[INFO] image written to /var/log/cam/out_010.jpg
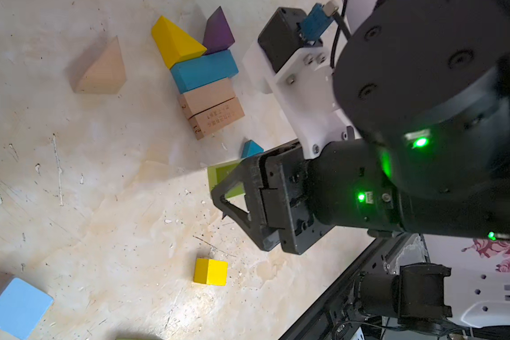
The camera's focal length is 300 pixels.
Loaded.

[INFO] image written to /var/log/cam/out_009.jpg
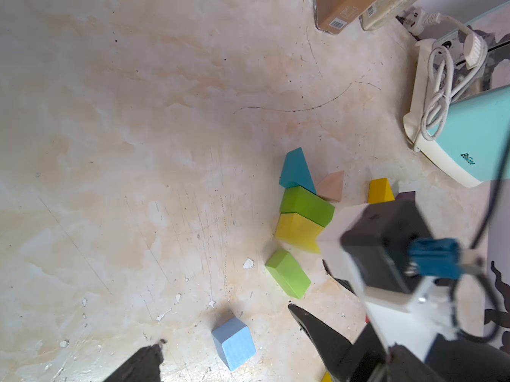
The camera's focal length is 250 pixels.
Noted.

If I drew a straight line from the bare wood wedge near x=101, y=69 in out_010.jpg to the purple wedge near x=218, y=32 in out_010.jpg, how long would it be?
16.1 centimetres.
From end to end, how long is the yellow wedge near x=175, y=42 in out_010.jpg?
5.1 centimetres.
